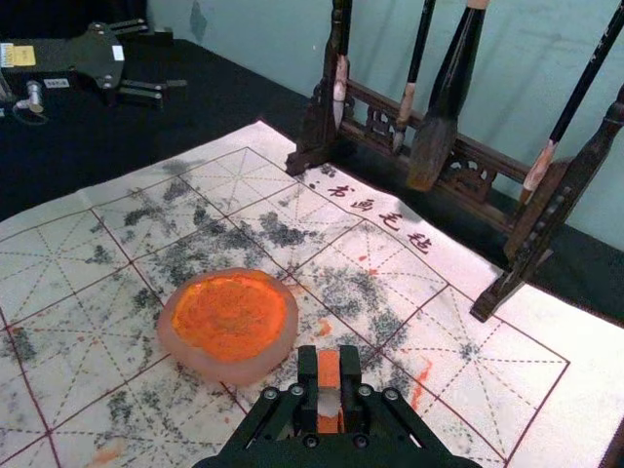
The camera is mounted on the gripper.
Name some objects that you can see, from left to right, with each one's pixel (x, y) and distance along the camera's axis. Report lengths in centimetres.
- white calligraphy mat: [87, 276], 32.5 cm
- orange paint dish: [234, 326], 27.5 cm
- calligraphy brush: [342, 65], 36.2 cm
- calligraphy brush: [407, 102], 32.1 cm
- calligraphy brush: [435, 137], 29.4 cm
- dark wooden brush rack: [467, 177], 31.9 cm
- calligraphy brush: [536, 174], 25.9 cm

